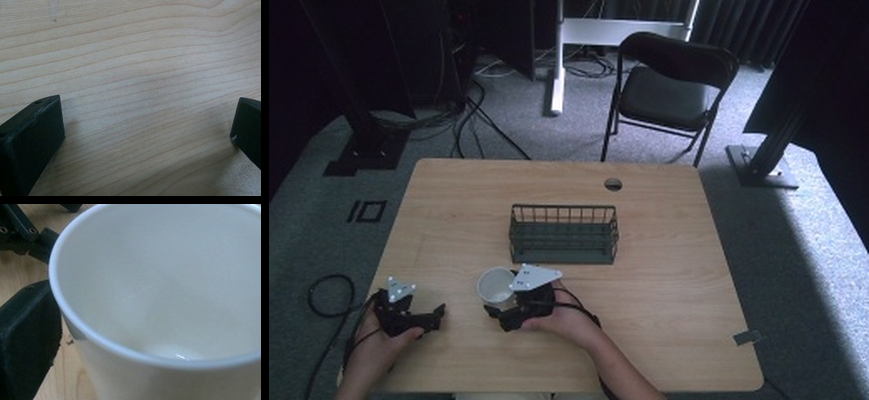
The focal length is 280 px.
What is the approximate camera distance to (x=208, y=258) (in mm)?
98

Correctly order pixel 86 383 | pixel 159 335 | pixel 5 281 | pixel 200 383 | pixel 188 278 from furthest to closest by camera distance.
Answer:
pixel 5 281 > pixel 86 383 > pixel 159 335 > pixel 188 278 > pixel 200 383

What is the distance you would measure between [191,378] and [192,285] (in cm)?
6.2

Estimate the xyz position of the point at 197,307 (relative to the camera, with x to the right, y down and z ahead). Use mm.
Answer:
(28, 2, 116)

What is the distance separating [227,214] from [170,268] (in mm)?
29

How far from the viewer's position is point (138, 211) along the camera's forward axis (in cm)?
9.0

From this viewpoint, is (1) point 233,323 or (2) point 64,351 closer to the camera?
(1) point 233,323

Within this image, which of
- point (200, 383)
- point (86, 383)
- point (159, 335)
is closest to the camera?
point (200, 383)

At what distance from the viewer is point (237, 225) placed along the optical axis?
0.086 meters

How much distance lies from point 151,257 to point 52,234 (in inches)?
4.66

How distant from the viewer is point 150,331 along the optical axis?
0.426 feet

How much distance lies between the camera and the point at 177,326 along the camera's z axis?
129 millimetres

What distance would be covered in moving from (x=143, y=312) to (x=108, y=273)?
0.031 meters

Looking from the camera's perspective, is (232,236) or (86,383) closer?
(232,236)

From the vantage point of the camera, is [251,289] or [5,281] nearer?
[251,289]

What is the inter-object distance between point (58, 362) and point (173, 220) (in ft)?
0.383

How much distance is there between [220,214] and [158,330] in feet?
0.203

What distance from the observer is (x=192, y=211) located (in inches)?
3.57

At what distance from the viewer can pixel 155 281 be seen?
0.110 meters

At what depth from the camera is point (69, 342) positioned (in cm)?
18.0

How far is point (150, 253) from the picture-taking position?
0.100 m

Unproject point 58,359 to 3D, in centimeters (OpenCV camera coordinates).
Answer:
(-4.4, 3.5, 17.3)

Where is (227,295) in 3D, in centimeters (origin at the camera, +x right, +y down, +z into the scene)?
(3.5, -0.2, 10.0)
